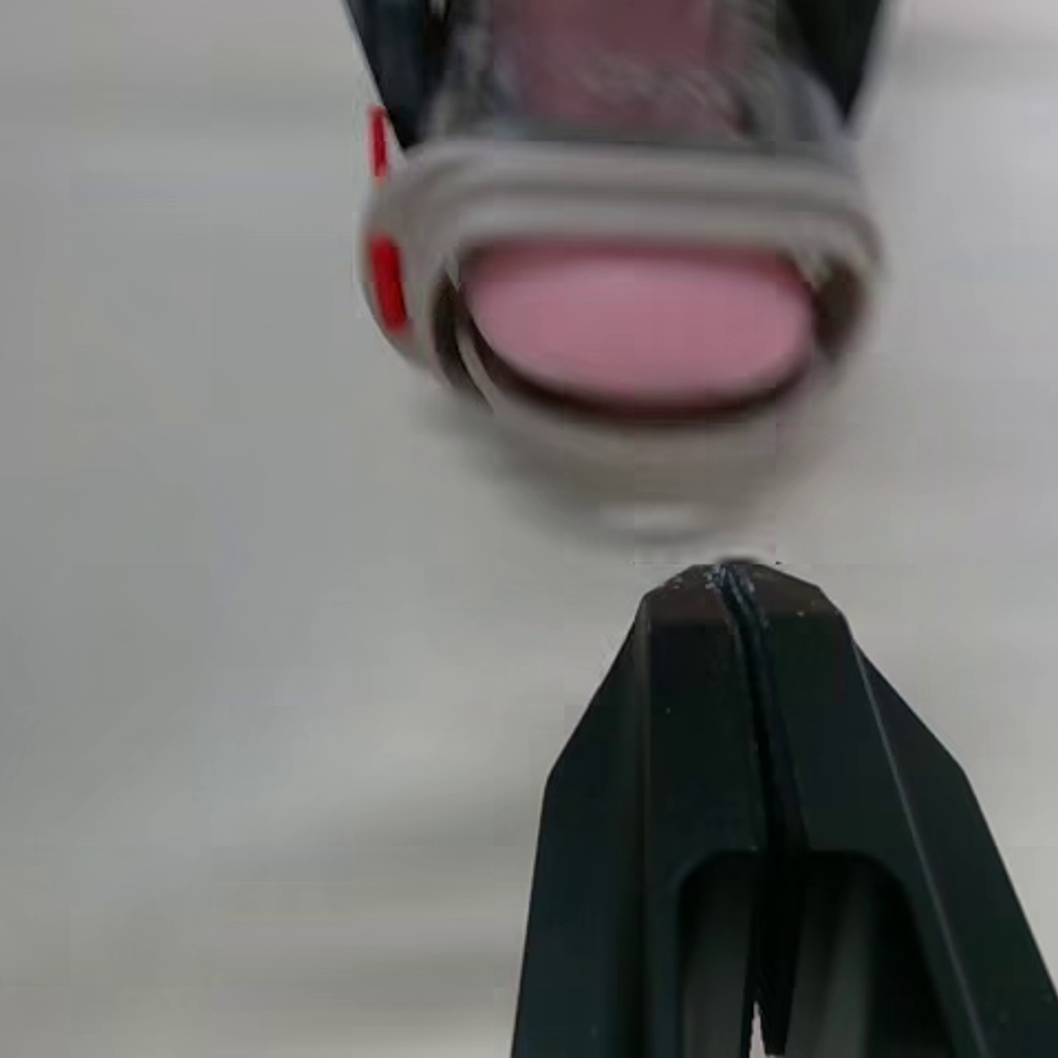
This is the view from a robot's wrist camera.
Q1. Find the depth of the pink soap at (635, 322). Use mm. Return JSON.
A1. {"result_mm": 117}

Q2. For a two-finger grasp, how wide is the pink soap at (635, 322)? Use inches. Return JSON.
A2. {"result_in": 0.9}

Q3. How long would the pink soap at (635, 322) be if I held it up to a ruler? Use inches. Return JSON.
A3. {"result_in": 1.9}

